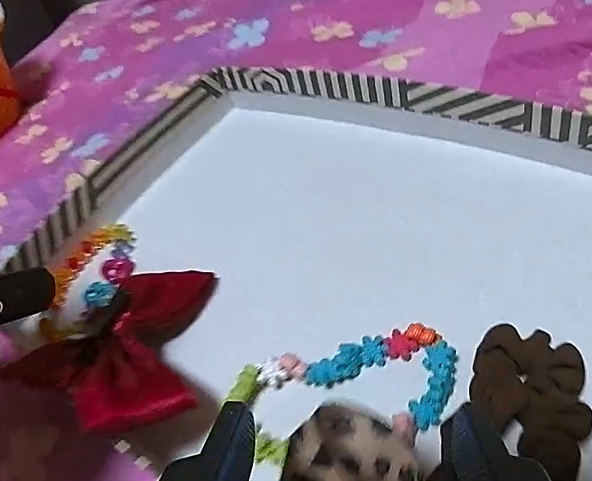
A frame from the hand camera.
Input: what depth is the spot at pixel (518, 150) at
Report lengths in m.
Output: Approximately 0.248 m
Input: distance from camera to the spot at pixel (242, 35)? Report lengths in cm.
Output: Approximately 47.9 cm
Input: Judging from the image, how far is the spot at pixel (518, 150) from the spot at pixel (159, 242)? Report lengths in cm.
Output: Approximately 20.4 cm
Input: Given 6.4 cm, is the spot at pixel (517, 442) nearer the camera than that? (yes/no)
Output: No
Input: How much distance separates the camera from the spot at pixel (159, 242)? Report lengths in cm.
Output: Approximately 28.2 cm
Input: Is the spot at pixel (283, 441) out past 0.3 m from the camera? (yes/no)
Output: No
